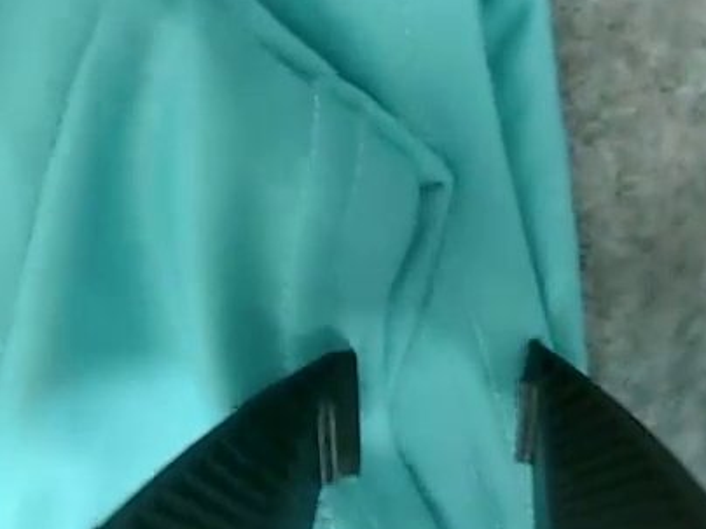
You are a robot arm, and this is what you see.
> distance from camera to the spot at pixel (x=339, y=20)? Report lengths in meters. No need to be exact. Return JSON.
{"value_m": 0.10}
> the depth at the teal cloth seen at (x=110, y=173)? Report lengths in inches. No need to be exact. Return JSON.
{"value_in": 4}
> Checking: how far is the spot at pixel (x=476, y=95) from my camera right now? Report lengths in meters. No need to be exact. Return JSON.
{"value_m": 0.10}
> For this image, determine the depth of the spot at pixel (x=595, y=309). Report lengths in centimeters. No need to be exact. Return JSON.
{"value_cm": 12}
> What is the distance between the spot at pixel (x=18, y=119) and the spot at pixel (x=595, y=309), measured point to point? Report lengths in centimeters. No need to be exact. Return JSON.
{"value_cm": 9}
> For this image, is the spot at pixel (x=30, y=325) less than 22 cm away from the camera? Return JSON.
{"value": true}
